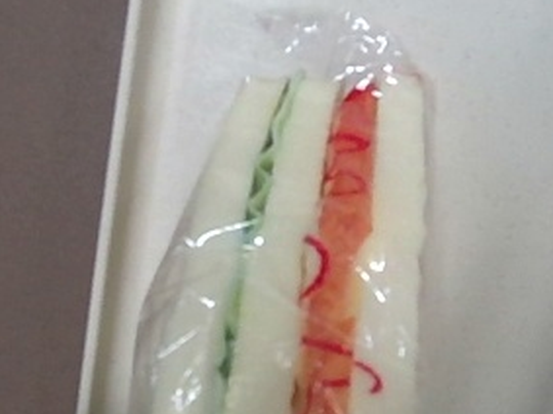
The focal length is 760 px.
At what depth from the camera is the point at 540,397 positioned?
0.198 m

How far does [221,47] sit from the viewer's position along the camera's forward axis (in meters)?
0.199

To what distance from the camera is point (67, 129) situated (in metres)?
0.209

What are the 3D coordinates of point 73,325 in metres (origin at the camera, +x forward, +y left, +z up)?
(0.214, 0.058, -0.034)

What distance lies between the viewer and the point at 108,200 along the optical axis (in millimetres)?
199

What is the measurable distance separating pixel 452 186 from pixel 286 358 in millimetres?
74

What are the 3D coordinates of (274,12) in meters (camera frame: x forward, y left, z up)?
(0.197, 0.001, 0.051)

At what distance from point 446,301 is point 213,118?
0.256 feet

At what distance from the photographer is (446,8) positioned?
0.193 meters

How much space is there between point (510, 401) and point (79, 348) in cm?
12.0

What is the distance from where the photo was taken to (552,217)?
194 millimetres

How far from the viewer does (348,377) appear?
0.483 feet

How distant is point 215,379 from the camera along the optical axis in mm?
145

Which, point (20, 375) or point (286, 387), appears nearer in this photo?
point (286, 387)

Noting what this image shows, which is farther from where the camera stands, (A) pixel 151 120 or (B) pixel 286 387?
(A) pixel 151 120

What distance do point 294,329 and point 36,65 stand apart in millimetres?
111

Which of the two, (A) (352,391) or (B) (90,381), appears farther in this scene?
(B) (90,381)
